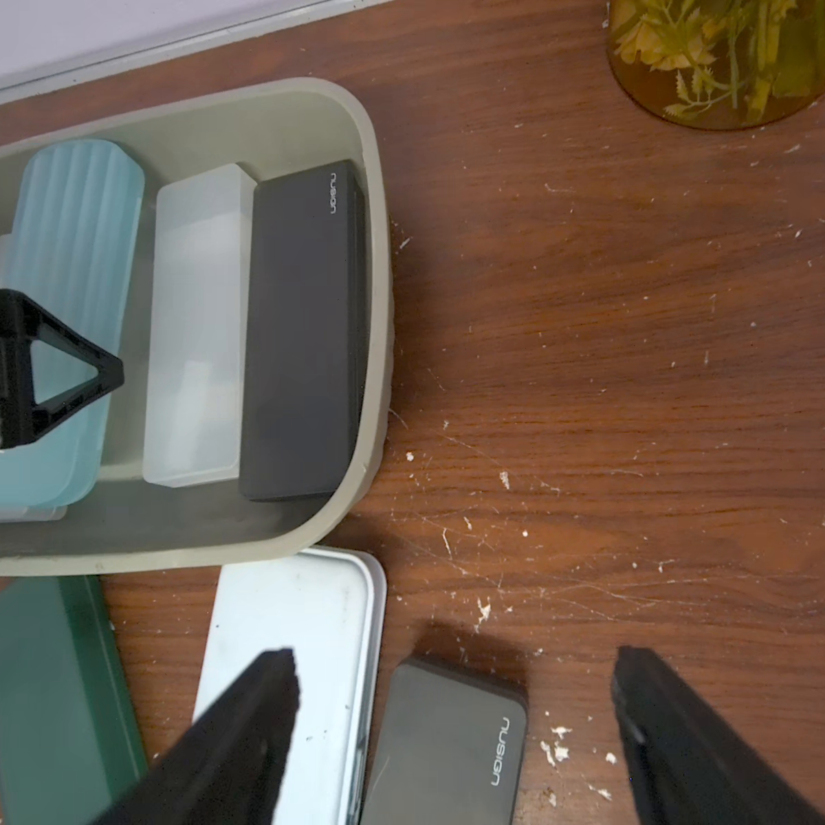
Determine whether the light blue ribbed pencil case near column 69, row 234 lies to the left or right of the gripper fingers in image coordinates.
Left
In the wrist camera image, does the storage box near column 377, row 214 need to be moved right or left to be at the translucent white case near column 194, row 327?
Left
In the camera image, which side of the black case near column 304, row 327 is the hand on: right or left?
Right
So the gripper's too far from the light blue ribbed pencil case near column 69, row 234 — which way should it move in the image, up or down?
Up
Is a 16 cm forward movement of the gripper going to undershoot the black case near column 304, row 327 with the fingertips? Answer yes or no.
Yes
